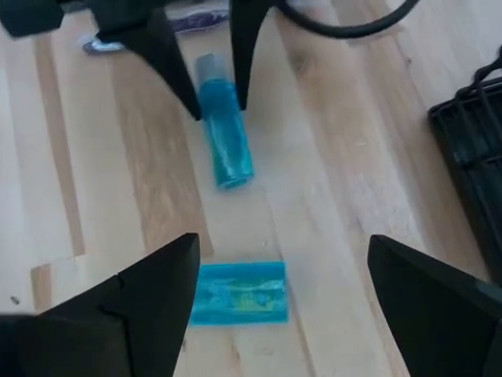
What's the sideways correction so the jaws line up with the small blue bottle seen at <218, 100>? Report lengths in centimetres. Format: JSON Positive means right. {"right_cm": -3.4}
Would moving the gripper 6 centimetres in its pointing direction leave it still before the small blue bottle seen at <218, 100>? Format: JSON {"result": true}
